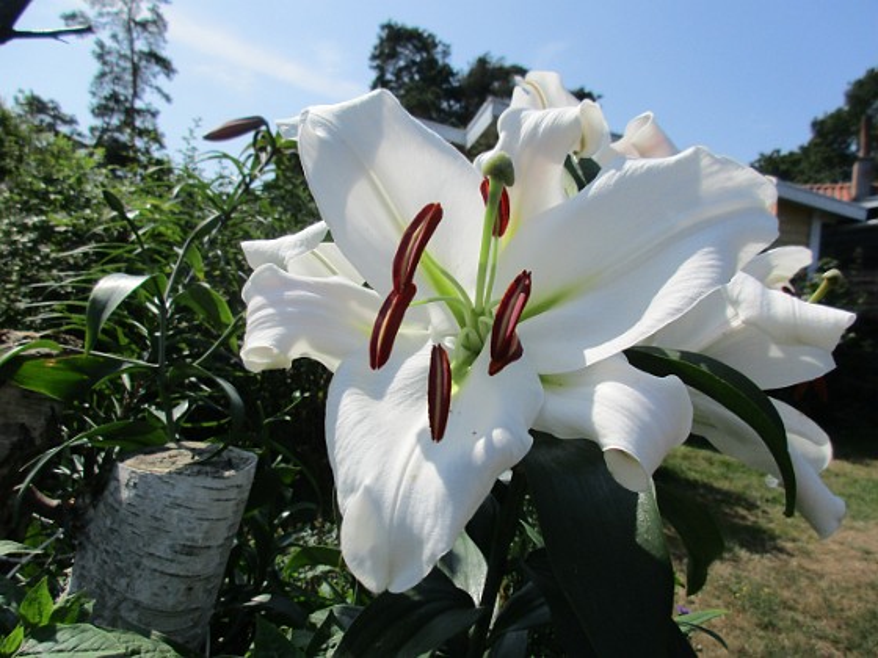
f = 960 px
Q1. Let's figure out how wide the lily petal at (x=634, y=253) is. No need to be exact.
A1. about 6 cm

